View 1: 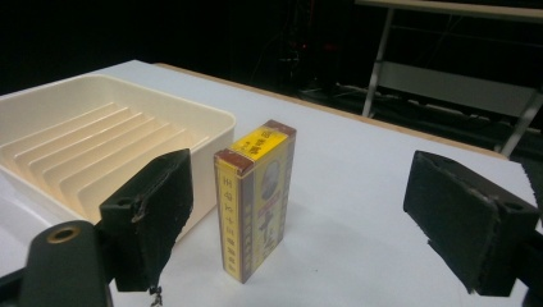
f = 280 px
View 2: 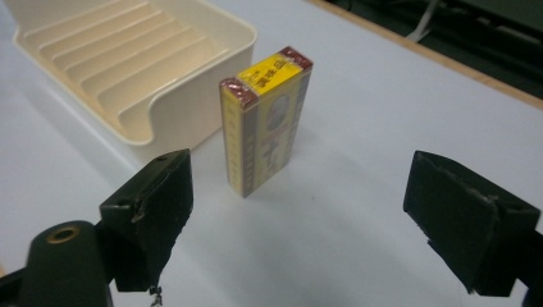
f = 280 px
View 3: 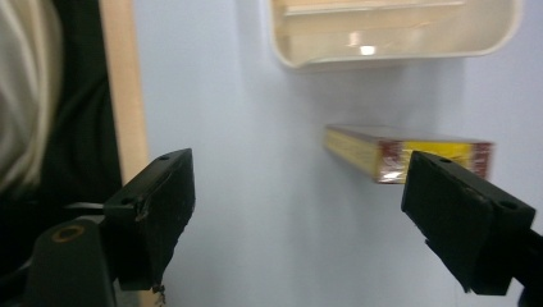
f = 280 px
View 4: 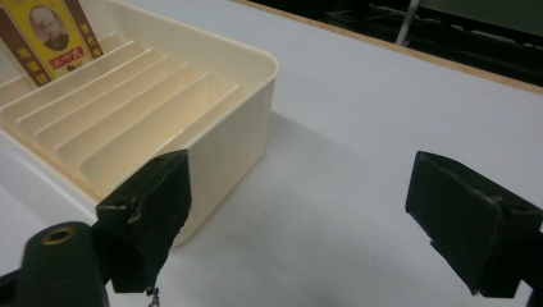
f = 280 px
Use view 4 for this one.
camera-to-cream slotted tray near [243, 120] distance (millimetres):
180
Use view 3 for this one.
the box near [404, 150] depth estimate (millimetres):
139
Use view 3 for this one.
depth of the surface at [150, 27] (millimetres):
242
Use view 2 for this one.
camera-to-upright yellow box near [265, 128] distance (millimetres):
189
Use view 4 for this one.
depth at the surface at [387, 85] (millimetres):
336
